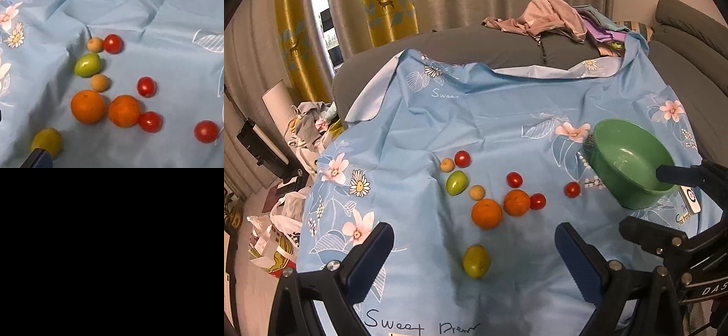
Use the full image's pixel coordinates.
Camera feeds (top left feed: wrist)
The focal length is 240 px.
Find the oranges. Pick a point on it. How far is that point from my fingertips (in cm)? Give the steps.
Where the fingertips would meet: pixel (147, 149), depth ≈ 12.9 cm
Oranges: pixel (87, 106), depth ≈ 29.9 cm
Forward = object depth - fingertip depth = 29.9 - 12.9 = 17.0 cm
Right of the fingertips ≈ -7.6 cm
Down from the fingertips ≈ -0.7 cm
Distance = √(forward² + right² + down²) = √(17.0² + (-7.6)² + (-0.7)²) = 18.6 cm
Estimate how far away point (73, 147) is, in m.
0.296
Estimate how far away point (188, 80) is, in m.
0.355
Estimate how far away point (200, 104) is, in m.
0.326
